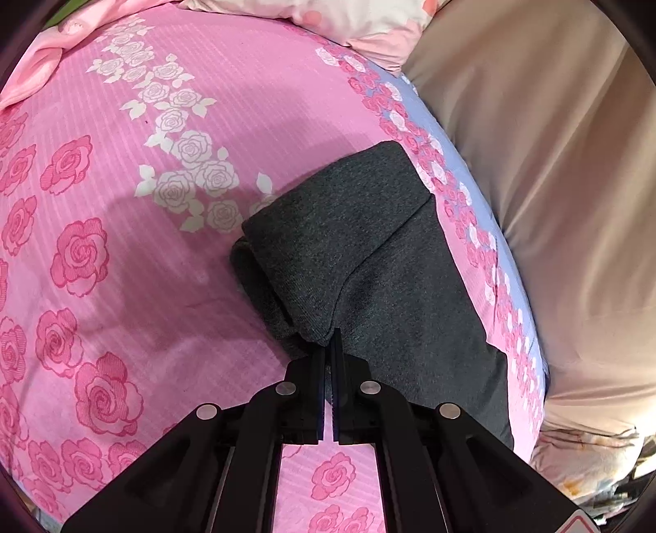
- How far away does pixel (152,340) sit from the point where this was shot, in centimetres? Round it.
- 9 centimetres
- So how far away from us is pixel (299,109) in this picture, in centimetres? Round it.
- 18 centimetres
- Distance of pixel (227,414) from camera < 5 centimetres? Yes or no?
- no
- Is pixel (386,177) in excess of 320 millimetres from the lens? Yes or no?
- no
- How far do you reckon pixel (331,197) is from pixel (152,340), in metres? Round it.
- 0.13 metres
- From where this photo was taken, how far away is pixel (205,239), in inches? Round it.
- 5 inches
